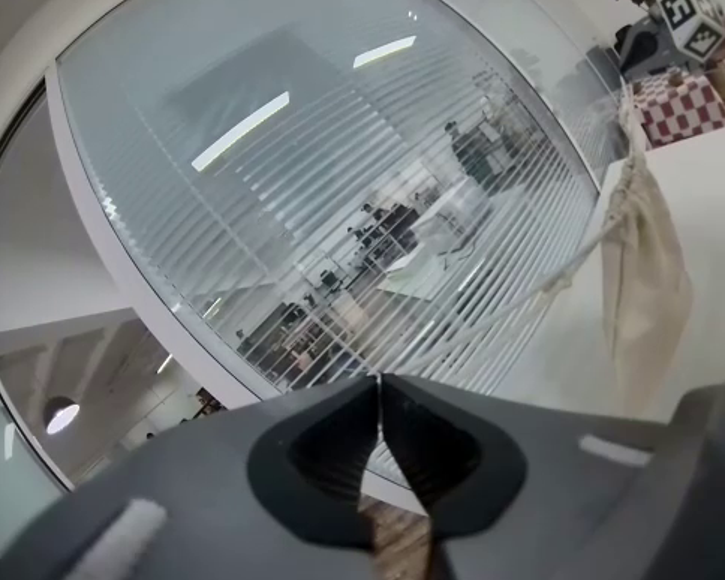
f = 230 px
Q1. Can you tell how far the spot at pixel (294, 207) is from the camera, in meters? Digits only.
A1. 0.367

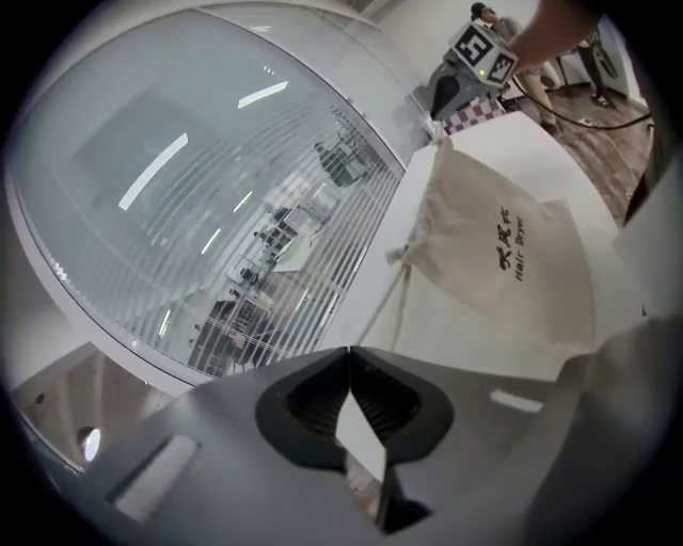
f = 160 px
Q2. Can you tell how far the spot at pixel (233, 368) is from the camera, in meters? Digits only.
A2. 0.320

